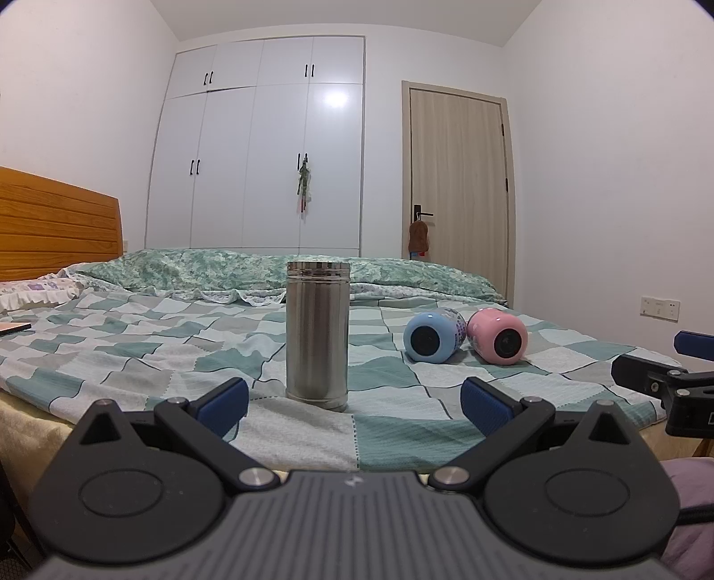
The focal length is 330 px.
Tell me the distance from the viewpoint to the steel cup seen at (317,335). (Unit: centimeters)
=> Maybe 30.7 cm.
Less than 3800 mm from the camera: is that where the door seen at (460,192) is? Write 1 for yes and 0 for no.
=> 1
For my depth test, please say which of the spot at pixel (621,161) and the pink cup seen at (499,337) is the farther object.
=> The spot at pixel (621,161) sits farther back.
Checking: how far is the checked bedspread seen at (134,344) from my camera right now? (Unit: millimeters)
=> I'd say 459 mm.
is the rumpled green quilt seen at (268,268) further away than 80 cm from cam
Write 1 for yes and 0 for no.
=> 1
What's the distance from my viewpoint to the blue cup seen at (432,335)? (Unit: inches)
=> 18.9 in, roughly.
